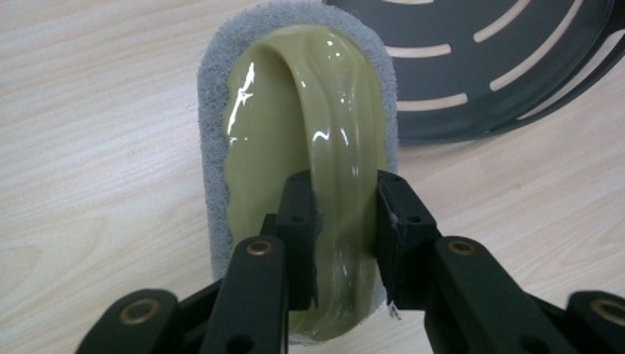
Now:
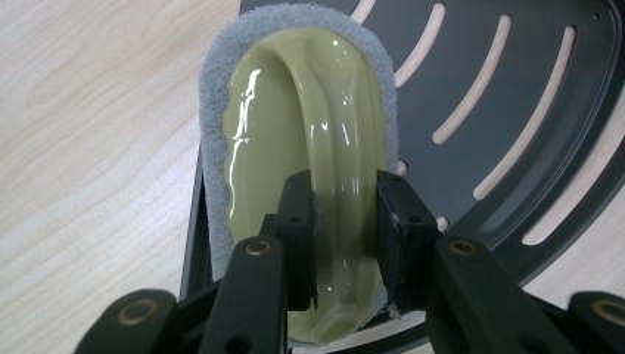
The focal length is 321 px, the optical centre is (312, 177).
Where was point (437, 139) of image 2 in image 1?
[476, 38]
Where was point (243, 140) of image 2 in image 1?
moved
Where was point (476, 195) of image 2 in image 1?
[491, 87]
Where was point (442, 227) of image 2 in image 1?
[463, 101]
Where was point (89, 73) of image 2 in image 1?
out of view
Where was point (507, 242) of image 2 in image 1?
[504, 123]
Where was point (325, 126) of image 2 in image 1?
moved
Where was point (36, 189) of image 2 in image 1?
out of view
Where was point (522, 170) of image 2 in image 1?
[525, 81]
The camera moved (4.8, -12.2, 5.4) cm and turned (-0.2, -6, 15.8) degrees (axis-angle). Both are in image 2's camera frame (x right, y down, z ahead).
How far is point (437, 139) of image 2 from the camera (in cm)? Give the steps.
Same point in image 1: (476, 38)
Lens distortion: small
Without the rotation = (476, 38) rotated by (0.2, 6, -15.8) degrees = (473, -17)
Parallax in y = -17 − 139 = -156 px
Pixels from centre = -17 − 177 = -194 px
Depth = (focal length × move down − pixels from centre × move ahead) / parallax = (321 × (-12.2) − (-194) × 5.4) / (-156) = (-3916.2 − (-1047.6)) / (-156) = -2868.6 / (-156) = 18.4 cm
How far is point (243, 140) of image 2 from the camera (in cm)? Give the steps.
Same point in image 1: it moved, so can't triangulate
Estimated depth ≈ 10.0 cm
